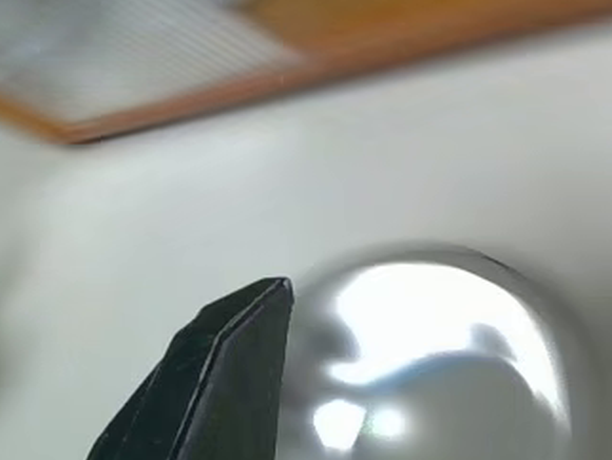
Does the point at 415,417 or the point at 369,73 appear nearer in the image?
the point at 415,417

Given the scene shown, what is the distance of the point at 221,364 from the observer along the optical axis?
84 mm

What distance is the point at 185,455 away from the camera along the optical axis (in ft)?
0.24

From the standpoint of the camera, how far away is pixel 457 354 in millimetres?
213

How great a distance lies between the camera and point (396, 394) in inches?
8.83

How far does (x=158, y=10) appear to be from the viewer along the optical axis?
335 mm

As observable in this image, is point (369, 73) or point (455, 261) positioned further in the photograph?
point (369, 73)

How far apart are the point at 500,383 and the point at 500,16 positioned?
0.414 ft

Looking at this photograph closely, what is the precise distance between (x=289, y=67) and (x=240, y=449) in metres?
0.26

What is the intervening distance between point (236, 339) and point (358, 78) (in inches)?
8.60

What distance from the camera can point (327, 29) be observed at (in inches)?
12.00

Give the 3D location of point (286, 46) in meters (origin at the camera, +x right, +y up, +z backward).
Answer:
(-0.008, 0.079, -0.326)

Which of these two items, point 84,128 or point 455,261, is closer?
point 455,261

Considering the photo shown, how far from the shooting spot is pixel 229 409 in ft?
0.27

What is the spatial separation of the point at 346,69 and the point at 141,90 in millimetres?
155

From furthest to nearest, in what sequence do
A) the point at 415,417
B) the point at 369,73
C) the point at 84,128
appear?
the point at 84,128 → the point at 369,73 → the point at 415,417

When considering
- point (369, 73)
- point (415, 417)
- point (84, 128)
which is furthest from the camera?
point (84, 128)

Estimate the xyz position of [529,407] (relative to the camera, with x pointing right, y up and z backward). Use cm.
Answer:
(5.9, -4.7, -19.0)

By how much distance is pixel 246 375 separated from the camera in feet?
0.30

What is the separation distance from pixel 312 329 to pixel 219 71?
0.531 feet

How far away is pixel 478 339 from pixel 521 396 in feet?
0.07

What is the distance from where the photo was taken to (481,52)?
0.26 meters

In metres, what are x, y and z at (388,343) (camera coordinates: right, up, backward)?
(0.026, -0.035, -0.231)
